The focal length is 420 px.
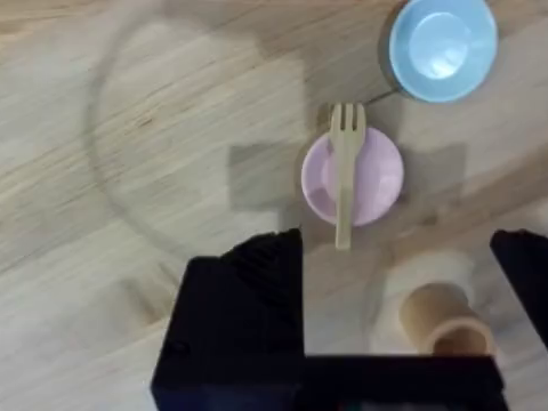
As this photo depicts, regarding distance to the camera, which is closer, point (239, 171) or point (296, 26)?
point (296, 26)

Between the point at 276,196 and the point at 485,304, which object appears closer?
the point at 276,196

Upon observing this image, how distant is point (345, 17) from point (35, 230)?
0.279 metres

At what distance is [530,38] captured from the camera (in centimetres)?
30.0

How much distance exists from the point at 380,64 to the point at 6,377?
1.297 ft

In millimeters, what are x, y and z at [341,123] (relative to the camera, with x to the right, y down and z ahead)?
(50, -60, 304)

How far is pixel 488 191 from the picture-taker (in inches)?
13.10

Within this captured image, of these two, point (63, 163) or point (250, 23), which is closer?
point (250, 23)

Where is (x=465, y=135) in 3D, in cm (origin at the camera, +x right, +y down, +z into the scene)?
(15.1, -5.6, 31.9)

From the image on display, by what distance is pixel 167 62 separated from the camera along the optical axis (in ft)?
0.984

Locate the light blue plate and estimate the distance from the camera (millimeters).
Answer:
(443, 46), 297 millimeters

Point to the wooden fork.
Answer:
(344, 171)

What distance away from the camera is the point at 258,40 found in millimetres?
297

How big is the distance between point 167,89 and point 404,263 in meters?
0.234

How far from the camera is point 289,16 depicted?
293 millimetres

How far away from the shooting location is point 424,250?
34.6 centimetres

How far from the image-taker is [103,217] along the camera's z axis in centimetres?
32.9

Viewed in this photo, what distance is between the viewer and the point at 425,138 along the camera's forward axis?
0.319 m

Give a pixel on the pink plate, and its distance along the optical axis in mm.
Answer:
(377, 182), 322 mm

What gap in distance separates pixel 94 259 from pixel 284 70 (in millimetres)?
208
